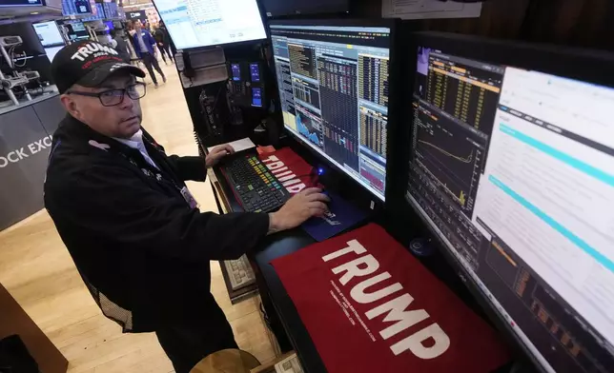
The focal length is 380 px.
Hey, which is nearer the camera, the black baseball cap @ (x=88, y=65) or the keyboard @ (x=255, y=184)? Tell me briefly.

I'd say the black baseball cap.

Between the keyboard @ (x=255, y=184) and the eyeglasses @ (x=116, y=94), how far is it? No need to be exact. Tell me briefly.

Roughly 0.45 meters.

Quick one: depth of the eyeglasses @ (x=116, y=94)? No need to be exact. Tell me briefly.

The camera is 0.98 meters from the eyeglasses @ (x=116, y=94).

